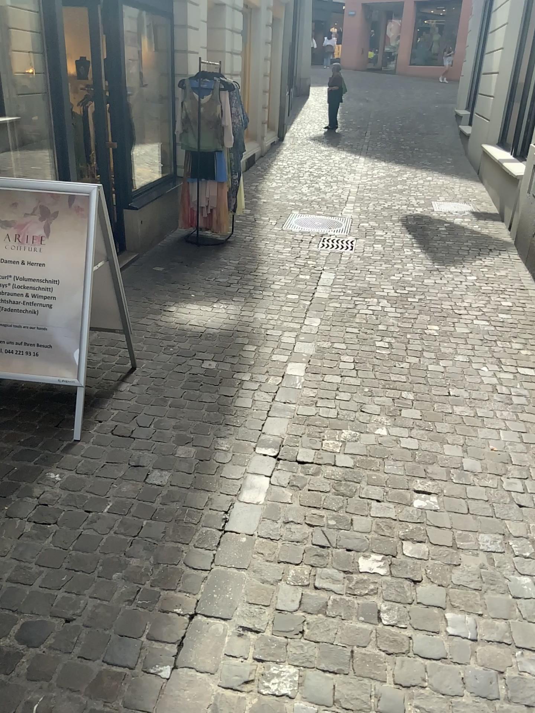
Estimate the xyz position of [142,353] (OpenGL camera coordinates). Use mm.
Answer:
(-767, -31, -3652)

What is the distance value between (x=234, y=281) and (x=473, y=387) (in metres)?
2.28

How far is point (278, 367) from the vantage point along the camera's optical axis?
11.7 feet

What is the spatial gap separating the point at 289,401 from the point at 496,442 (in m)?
1.05

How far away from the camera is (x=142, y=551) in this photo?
6.91ft

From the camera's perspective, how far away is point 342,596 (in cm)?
196

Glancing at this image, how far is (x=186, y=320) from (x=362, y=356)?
128 centimetres

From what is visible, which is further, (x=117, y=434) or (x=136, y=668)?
(x=117, y=434)

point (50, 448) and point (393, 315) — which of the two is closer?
point (50, 448)

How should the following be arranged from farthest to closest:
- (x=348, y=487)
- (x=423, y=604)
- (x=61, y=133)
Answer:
1. (x=61, y=133)
2. (x=348, y=487)
3. (x=423, y=604)

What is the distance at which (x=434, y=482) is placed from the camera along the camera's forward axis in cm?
256

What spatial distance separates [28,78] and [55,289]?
1.98 metres

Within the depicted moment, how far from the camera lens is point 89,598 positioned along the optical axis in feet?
6.22

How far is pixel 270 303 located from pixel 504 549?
2.78m

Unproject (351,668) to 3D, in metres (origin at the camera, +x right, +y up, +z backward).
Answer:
(0.24, -0.92, -1.71)

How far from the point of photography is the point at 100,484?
8.02 feet

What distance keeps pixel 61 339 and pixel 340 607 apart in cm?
167

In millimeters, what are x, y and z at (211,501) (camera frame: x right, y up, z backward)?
(-221, -618, -2393)

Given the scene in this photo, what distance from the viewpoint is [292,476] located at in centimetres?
256

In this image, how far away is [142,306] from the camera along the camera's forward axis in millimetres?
4391

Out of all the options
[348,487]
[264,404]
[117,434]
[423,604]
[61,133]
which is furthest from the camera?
[61,133]

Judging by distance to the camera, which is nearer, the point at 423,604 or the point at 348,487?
the point at 423,604

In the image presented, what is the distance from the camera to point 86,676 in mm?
1647
